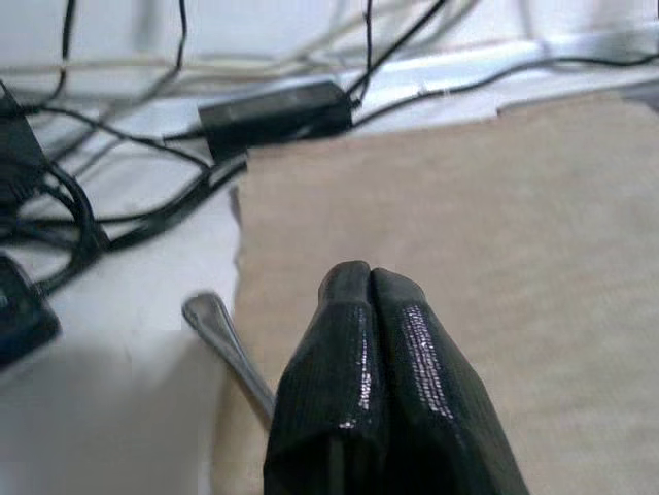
[request] Estimate, in the real 3D scene, the distance from the spoon @ (221, 334) to the spot at (77, 209).
[reply] 12.6 centimetres
[request] the spot at (402, 98) or the spot at (627, 244) nearer to camera
[reply] the spot at (627, 244)
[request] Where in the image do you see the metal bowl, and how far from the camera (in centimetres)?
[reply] I don't see any metal bowl in this image.
[request] Could you estimate how far the spot at (565, 212) is from the camera?
[reply] 26.4 centimetres
